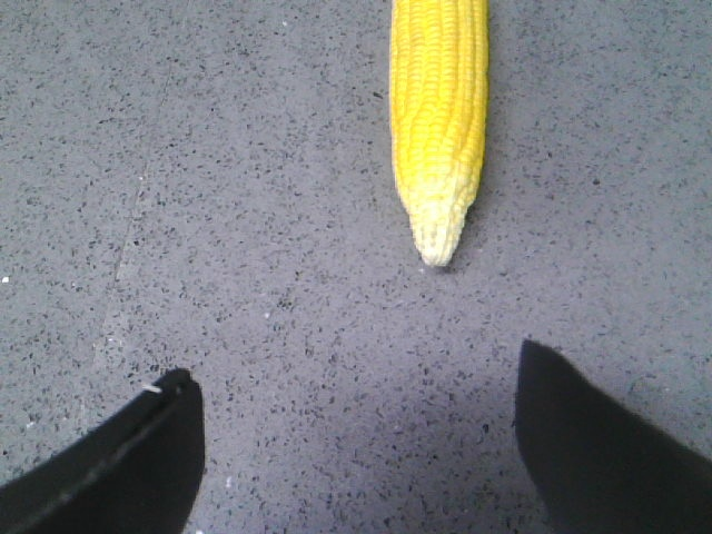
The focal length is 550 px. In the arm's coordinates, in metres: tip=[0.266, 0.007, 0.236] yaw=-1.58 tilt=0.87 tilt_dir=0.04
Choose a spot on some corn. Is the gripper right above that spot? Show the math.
Corn: at (438, 36)
Where the gripper would land: (382, 480)
Error right in the picture: about 0.036 m
Error up in the picture: about 0.197 m
Picture right, in the arm's axes = (cos(yaw), sin(yaw)) = (cos(-1.58), sin(-1.58)) = (-0.009, -1.000)
Picture up, in the arm's axes = (-sin(yaw), cos(yaw)) = (1.000, -0.009)
Move = error right * picture right + error up * picture up = 0.036 * (-0.009, -1.000) + 0.197 * (1.000, -0.009) = (0.197, -0.038) m
New position = tip + move = (0.266, 0.007) + (0.197, -0.038) = (0.463, -0.031) m
Distance to move = sqrt(0.197^2 + (-0.038)^2) = 0.201 m
Lined up (within 0.02 m)? 0.201 >= 0.02, so no
